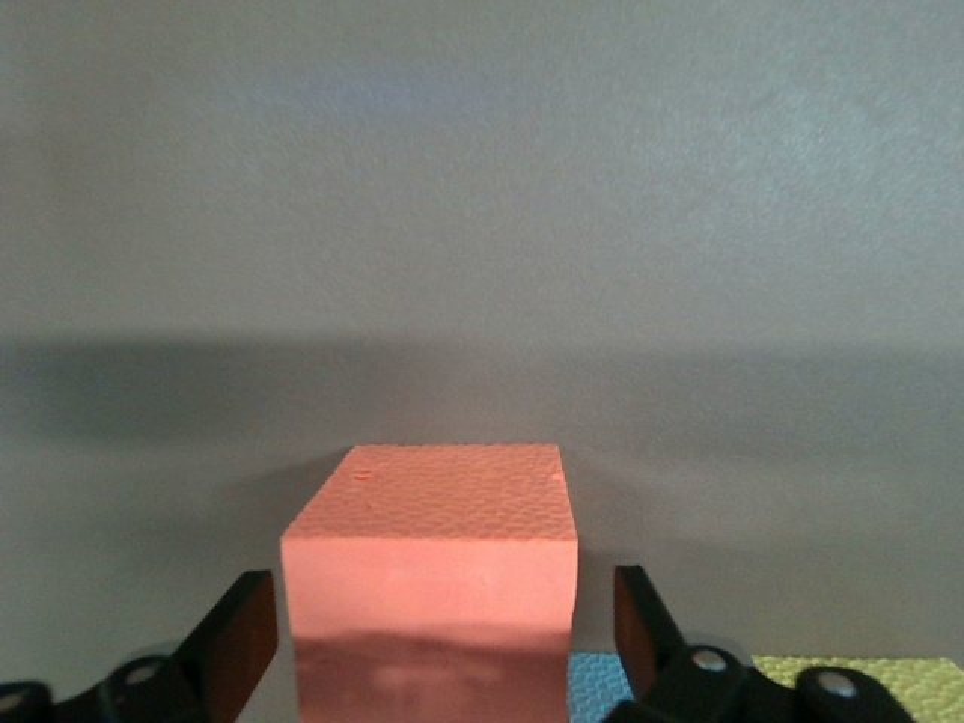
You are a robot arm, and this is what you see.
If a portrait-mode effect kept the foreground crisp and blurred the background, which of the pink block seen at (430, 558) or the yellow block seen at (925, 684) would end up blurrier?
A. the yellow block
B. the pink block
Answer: A
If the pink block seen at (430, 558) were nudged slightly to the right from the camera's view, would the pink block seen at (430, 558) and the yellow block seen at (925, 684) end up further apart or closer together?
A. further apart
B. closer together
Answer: B
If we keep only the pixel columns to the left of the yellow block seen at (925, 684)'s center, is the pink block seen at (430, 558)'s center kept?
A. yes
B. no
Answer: A
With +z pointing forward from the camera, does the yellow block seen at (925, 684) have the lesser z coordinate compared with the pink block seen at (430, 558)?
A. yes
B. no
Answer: B
